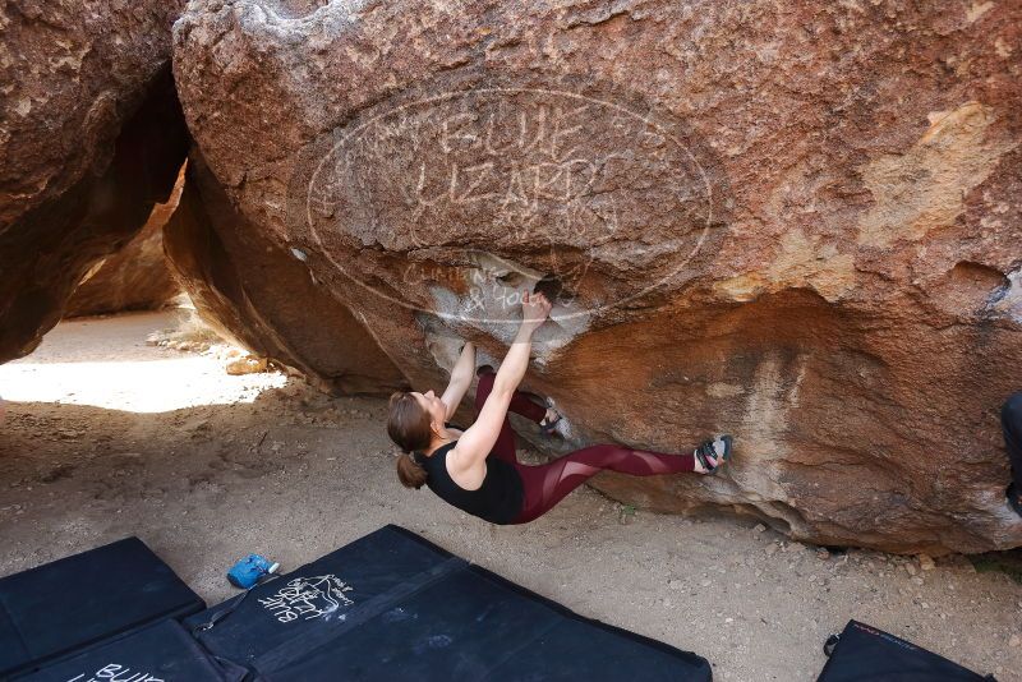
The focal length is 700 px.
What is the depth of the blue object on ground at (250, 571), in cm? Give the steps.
Edge pixels: (234, 587), (277, 562)
Physical span: about 19.4 cm
Span in pixels = sqrt((277 - 234)^2 + (587 - 562)^2) = 50 px
Depth = focal length * physical span / span in pixels = 700 * 19.4 / 50 = 271.6 cm
